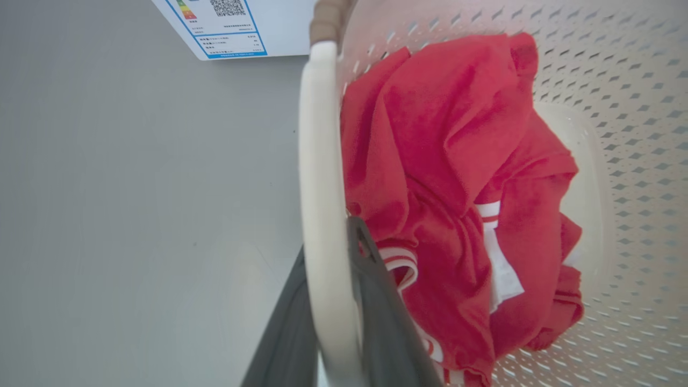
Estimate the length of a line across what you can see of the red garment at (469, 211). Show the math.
True span ≈ 17.1 cm
Opposite edges: (417, 53), (515, 348)
Span in the image = √((515 - 417)² + (348 - 53)²) = 311 px
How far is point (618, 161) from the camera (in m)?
0.202
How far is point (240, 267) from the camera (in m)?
0.215
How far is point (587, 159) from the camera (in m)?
0.211
